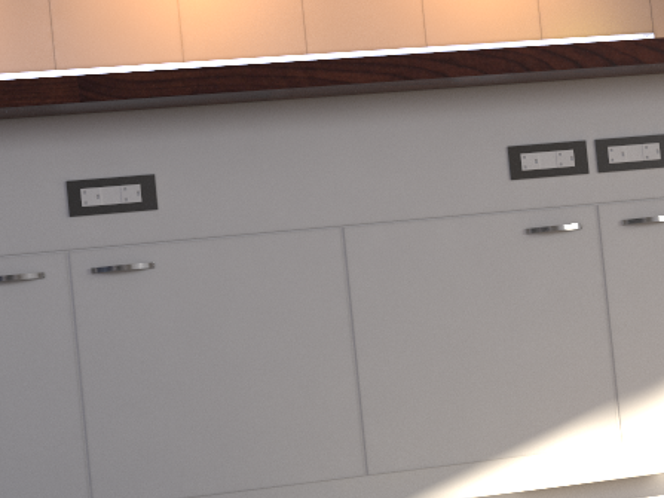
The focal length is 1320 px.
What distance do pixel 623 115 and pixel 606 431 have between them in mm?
637

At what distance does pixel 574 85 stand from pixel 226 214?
2.43 feet

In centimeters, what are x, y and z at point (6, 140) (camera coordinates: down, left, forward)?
(-20, 60, 248)

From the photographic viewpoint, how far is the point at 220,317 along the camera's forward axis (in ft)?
8.23

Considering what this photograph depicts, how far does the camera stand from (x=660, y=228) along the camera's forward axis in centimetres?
263

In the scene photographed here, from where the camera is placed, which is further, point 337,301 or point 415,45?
point 415,45

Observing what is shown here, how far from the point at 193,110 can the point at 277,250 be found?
1.01ft

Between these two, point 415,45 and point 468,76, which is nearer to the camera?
point 468,76

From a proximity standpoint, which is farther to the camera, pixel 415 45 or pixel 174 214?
pixel 415 45

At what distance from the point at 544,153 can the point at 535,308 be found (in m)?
0.31

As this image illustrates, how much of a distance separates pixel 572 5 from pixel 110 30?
1870mm

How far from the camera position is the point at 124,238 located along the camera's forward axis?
8.19 feet

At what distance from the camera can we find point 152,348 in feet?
8.17

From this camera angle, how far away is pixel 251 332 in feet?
8.25

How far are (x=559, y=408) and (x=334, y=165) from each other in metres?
0.65

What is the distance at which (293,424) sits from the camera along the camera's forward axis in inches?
99.0

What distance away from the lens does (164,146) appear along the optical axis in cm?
252

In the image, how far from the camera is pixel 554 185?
2.61 m

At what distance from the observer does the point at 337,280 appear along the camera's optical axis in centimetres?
254

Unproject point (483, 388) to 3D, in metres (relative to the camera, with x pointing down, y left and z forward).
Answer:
(0.27, -0.30, 2.56)

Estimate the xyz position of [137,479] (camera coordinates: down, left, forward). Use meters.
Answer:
(0.43, 0.36, 2.47)
